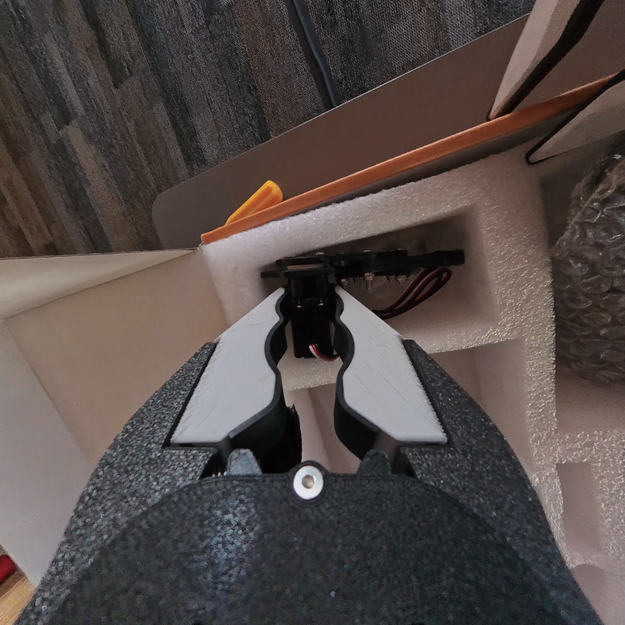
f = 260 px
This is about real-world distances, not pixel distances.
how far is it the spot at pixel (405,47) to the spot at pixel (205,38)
Around 0.868 m.
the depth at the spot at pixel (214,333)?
Around 0.167 m.
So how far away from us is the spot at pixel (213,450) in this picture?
Around 0.061 m.
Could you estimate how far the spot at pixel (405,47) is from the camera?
Around 0.975 m.
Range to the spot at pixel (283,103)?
Around 1.151 m.
